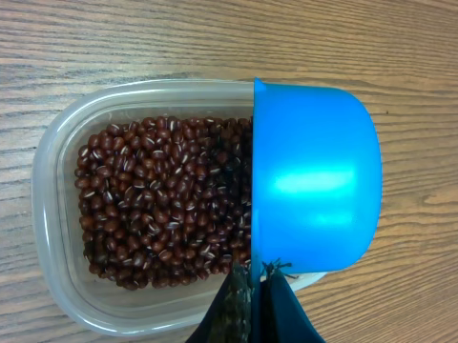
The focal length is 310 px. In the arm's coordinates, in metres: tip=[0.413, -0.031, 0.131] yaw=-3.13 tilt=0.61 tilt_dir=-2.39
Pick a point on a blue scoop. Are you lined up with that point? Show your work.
Blue scoop: at (315, 176)
Going straight down, the gripper lands at: (194, 229)
Gap right in the picture ≈ 0.020 m
Gap up in the picture ≈ 0.033 m
Picture right, in the arm's axes = (cos(yaw), sin(yaw)) = (cos(-3.13), sin(-3.13)) = (-1.000, -0.012)
Picture up, in the arm's axes = (-sin(yaw), cos(yaw)) = (0.012, -1.000)
Move = gap right × picture right + gap up × picture up = 0.020 × (-1.000, -0.012) + 0.033 × (0.012, -1.000) = (-0.020, -0.033) m
New position = tip + move = (0.413, -0.031) + (-0.020, -0.033) = (0.393, -0.064) m
Distance to move = √((-0.020)² + (-0.033)²) = 0.039 m
Lined up (within 0.02 m)? 0.039 ≥ 0.02, so no
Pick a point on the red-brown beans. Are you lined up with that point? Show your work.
Red-brown beans: at (156, 205)
Going straight down, the gripper lands at: (194, 229)
Gap right in the picture ≈ -0.019 m
Gap up in the picture ≈ 0.014 m
Picture right, in the arm's axes = (cos(yaw), sin(yaw)) = (cos(-3.13), sin(-3.13)) = (-1.000, -0.012)
Picture up, in the arm's axes = (-sin(yaw), cos(yaw)) = (0.012, -1.000)
Move = gap right × picture right + gap up × picture up = -0.019 × (-1.000, -0.012) + 0.014 × (0.012, -1.000) = (0.019, -0.014) m
New position = tip + move = (0.413, -0.031) + (0.019, -0.014) = (0.432, -0.045) m
Distance to move = √(0.019² + (-0.014)²) = 0.024 m
Lined up (within 0.02 m)? 0.024 ≥ 0.02, so no
